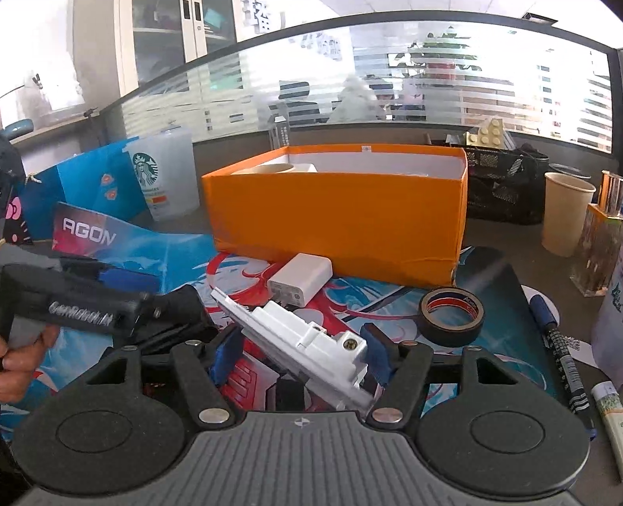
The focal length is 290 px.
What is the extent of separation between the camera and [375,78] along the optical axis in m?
0.47

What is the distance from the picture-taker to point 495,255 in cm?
29.6

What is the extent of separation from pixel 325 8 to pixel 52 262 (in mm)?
4565

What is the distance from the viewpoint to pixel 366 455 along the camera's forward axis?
0.145ft

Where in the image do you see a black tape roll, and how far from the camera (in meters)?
[451,316], 0.218 meters

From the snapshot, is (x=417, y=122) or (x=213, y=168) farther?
(x=213, y=168)

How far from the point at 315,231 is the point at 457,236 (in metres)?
0.13

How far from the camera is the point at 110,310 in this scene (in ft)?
0.40

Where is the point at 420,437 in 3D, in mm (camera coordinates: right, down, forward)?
(22, 37, 48)

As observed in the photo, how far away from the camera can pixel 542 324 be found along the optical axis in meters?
0.18

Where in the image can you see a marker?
(555, 337)

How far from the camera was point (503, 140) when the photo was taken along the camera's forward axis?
401 mm

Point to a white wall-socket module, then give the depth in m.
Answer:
[303, 333], 0.131 m

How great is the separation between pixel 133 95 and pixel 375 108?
74.5cm

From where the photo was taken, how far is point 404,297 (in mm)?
253

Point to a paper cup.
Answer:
(565, 213)

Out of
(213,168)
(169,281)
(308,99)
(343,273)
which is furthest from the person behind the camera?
(213,168)

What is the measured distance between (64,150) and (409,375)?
144.7 cm

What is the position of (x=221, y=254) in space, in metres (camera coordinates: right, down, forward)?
(-0.117, 0.002, 0.371)

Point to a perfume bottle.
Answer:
(601, 243)

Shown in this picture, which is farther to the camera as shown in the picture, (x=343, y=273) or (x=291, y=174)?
(x=343, y=273)

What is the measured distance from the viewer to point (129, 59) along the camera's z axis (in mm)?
747
